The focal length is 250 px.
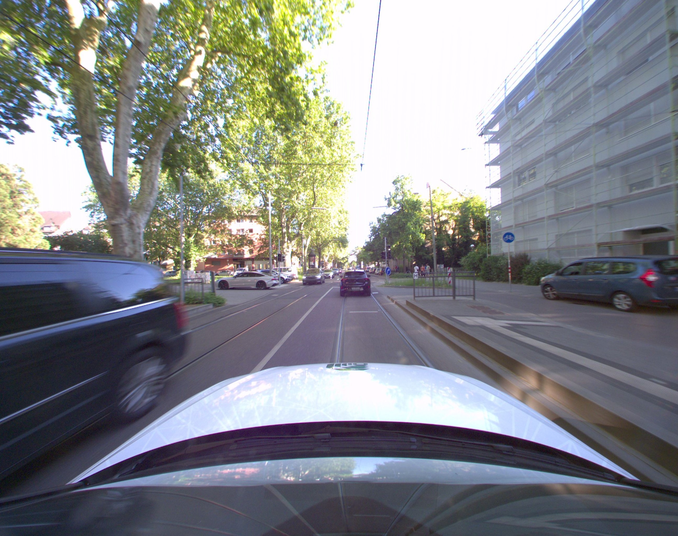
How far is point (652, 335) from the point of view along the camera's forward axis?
15.5 ft

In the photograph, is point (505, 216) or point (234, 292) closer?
point (234, 292)

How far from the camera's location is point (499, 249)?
21048 millimetres

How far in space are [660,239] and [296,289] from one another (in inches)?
755

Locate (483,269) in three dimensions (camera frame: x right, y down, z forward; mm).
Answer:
(11949, 301, 21740)

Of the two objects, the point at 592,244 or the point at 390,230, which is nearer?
the point at 592,244

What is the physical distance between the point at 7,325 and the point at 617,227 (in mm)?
19485

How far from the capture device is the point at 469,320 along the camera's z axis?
5.58m

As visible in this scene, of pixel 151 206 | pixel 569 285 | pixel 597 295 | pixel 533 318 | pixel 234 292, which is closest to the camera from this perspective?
pixel 533 318

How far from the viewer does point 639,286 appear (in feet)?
23.6

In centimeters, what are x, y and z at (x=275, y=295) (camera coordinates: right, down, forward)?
(-413, 173, 1529)

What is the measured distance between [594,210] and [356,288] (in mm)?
12728

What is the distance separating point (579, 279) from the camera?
904cm

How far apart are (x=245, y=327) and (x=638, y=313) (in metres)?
10.9

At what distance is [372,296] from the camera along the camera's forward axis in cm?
1373

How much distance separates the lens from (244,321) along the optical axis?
7.73m

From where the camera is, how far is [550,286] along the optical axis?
10.4 meters

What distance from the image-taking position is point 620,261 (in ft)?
26.0

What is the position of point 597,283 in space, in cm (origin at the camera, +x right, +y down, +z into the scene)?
(836, 55, 836)

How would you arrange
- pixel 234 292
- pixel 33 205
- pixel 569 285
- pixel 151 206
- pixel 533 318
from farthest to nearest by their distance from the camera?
pixel 33 205, pixel 234 292, pixel 151 206, pixel 569 285, pixel 533 318

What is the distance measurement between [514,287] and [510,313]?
34.0ft

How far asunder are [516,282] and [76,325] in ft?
70.5

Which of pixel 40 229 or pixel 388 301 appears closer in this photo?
pixel 388 301
